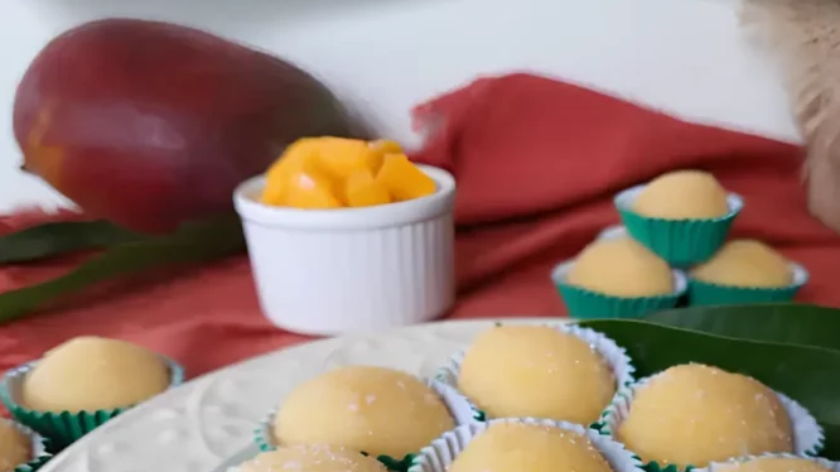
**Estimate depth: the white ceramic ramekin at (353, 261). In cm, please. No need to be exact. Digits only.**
36

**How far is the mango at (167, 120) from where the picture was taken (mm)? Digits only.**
396

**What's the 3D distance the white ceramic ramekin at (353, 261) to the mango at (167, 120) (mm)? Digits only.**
86

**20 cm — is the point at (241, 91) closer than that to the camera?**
no

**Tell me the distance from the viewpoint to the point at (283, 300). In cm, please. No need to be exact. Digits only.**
36

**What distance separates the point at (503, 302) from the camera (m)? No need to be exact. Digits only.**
0.39

